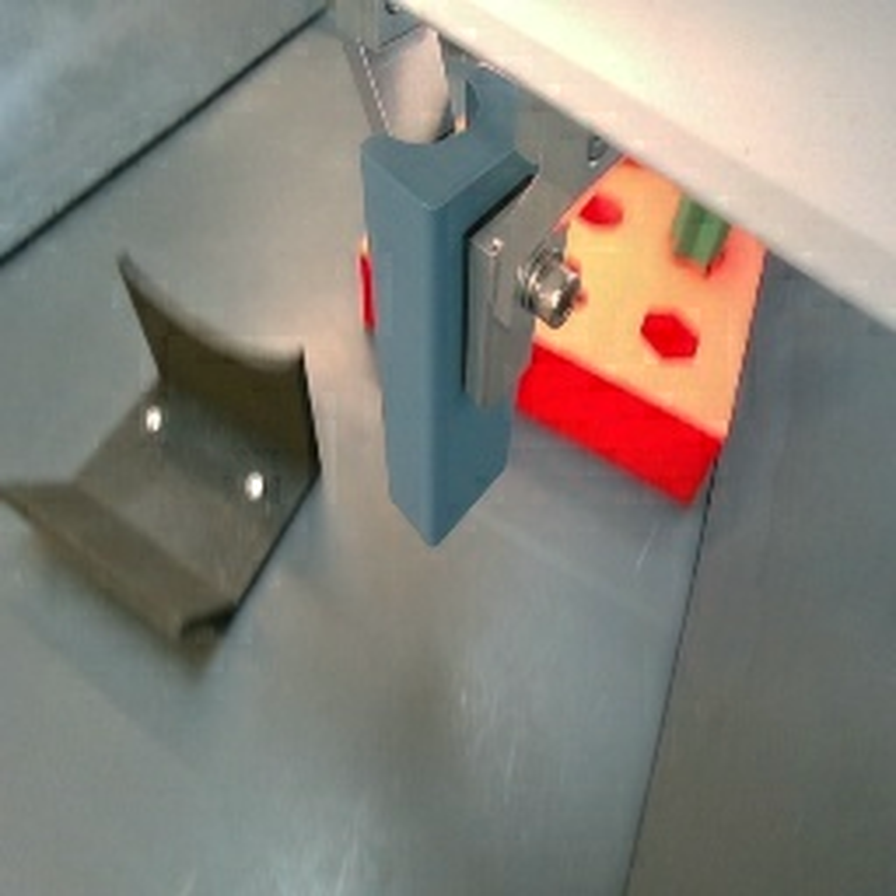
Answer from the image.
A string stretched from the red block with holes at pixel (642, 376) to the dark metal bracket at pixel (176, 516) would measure 26.3 centimetres.
